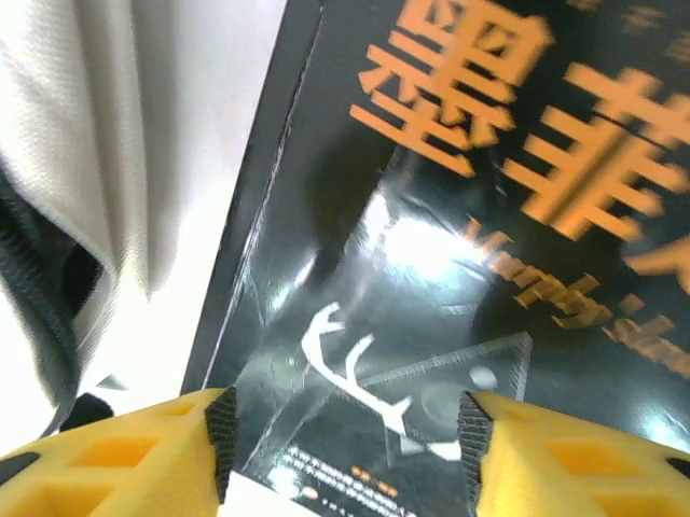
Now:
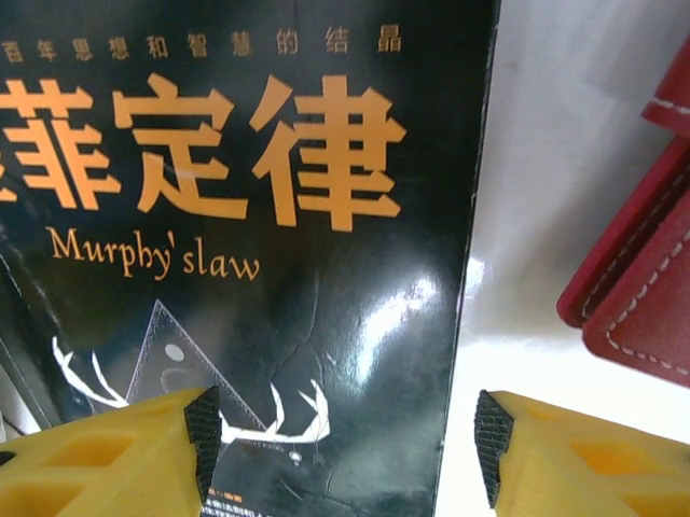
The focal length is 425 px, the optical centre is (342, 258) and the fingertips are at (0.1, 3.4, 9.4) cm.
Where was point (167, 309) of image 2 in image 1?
[530, 346]
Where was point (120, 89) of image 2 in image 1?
out of view
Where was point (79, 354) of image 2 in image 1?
[348, 330]
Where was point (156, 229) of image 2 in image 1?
[623, 289]
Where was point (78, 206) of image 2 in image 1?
[547, 221]
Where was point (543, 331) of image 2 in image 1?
out of view
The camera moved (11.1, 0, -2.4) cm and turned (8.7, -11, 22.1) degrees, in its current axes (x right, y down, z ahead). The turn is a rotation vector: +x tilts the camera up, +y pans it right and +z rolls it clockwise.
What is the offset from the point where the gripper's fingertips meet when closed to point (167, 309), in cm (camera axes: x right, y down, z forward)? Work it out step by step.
In image 1: (530, 346)
Lens distortion: small
Corrected for the turn = (530, 346) rotated by (-8.7, 11, -22.1) degrees = (682, 321)
Shift in x = 682 − 167 = 515 px
Pixels from centre = 682 − 342 = 340 px
Depth = (focal length × move right − pixels from centre × move ahead) ÷ shift = (425 × 11.1 − 340 × (-2.4)) ÷ 515 = (4717.5 − (-816)) ÷ 515 = 5533.5 ÷ 515 = 10.7 cm
Right of the camera = (x − centre x) × depth ÷ focal length = (167 − 342) × 10.7 ÷ 425 = -4.4 cm
Down from the camera = (y − centre y) × depth ÷ focal length = (309 − 258) × 10.7 ÷ 425 = 1.3 cm
Offset = (right, down, depth) − fingertips = (-4.4, 1.3, 10.7) − (0.1, 3.4, 9.4) = (-4.5, -2.1, 1.3) cm
Is that point where the fingertips would close? no
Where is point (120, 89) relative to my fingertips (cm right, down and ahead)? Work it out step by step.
In image 1: out of view, so can't triangulate
Depth by eye ≈ 7.9 cm
Right of the camera = (x − centre x) × depth ÷ focal length = (120 − 342) × 7.9 ÷ 425 = -4.1 cm
Down from the camera = (y − centre y) × depth ÷ focal length = (89 − 258) × 7.9 ÷ 425 = -3.1 cm
Offset = (right, down, depth) − fingertips = (-4.1, -3.1, 7.9) − (0.1, 3.4, 9.4) = (-4.2, -6.5, -1.5) cm
Is that point where the fingertips would close? no
